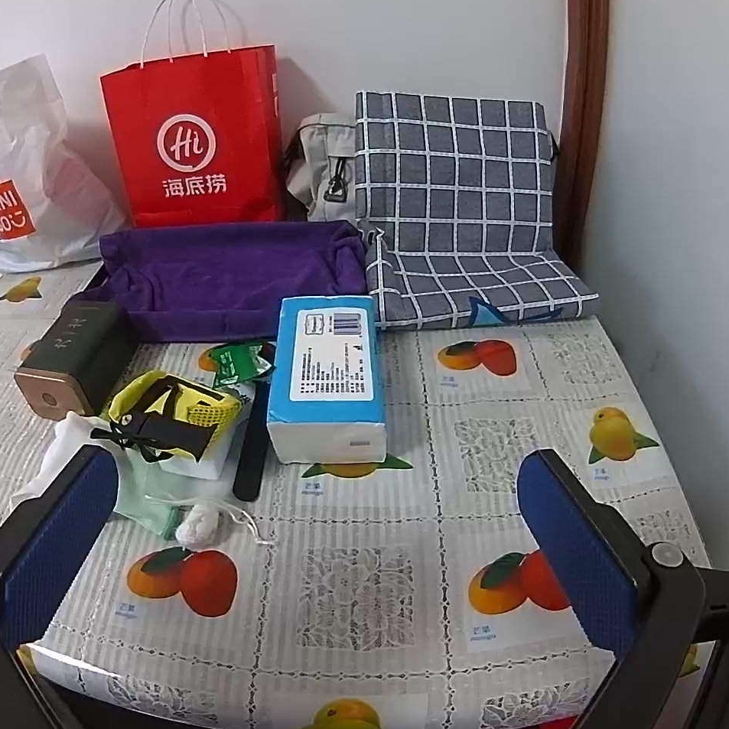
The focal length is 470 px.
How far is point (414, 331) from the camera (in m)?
0.499
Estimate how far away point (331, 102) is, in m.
0.688
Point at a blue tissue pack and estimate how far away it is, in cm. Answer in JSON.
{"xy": [327, 401], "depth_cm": 35.4}
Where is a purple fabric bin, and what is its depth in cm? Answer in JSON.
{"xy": [213, 280], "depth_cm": 59.7}
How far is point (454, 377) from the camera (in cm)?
44.2
